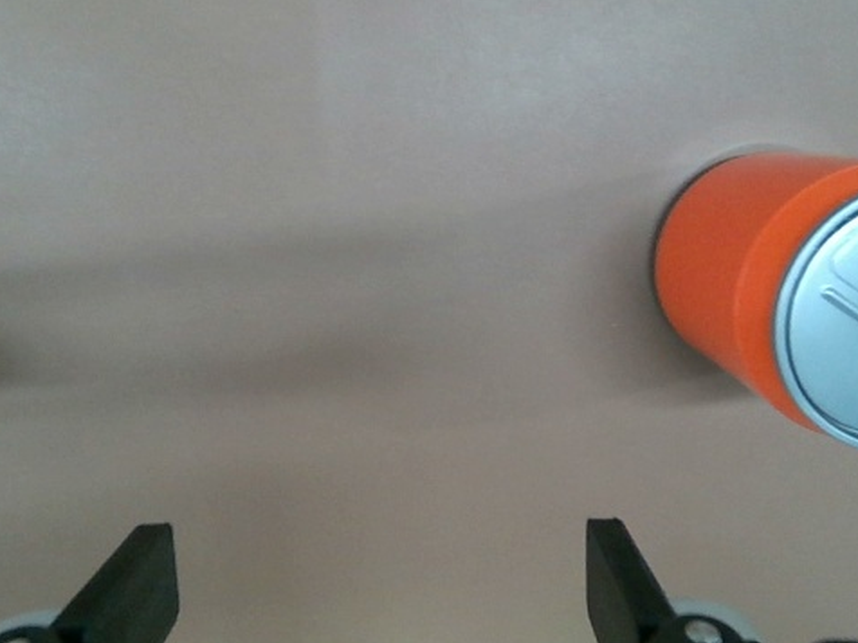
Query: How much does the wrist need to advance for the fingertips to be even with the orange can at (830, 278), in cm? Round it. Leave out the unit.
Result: 23
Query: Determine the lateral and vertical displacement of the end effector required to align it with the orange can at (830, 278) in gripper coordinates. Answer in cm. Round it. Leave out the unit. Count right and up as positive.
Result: +24, +3
